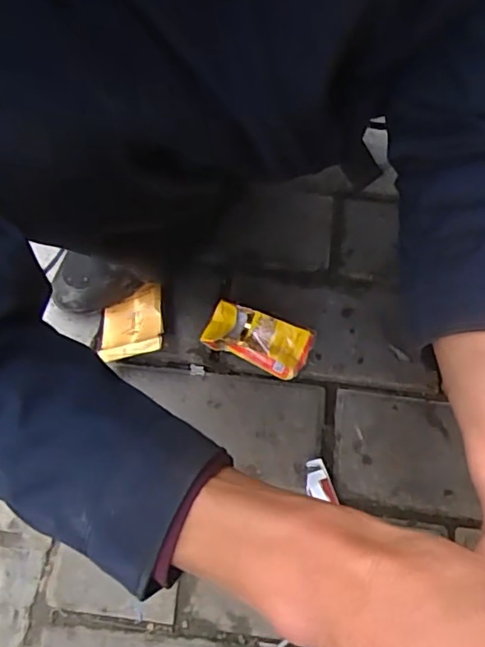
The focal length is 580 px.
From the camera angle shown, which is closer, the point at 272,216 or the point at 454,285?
the point at 454,285

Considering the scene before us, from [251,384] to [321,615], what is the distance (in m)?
0.390

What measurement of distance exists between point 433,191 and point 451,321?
8.9 centimetres

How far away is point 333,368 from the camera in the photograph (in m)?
0.623

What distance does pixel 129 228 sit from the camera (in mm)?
317

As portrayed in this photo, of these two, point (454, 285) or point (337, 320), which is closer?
point (454, 285)

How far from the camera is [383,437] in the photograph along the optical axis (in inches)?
23.08

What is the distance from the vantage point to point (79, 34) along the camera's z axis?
219 millimetres

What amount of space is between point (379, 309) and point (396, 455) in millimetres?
169

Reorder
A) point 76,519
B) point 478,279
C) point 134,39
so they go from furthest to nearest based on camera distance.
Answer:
point 478,279 > point 76,519 > point 134,39

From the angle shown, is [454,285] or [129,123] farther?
[454,285]

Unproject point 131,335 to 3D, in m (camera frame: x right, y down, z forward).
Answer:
(-0.117, 0.012, 0.609)

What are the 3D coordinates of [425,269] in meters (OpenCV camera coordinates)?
(0.108, -0.032, 0.338)

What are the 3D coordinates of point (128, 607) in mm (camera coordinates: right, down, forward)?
(-103, 258, 519)

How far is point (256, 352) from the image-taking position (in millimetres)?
604

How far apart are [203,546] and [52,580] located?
346mm

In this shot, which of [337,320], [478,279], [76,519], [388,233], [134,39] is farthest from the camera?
[388,233]

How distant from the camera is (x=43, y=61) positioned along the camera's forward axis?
0.715ft

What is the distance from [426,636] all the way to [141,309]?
1.604 ft

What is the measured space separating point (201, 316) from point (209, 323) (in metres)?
0.025

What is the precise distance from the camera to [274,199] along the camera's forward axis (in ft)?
2.417

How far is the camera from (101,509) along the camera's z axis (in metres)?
0.256

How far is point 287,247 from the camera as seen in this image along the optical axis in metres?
0.698
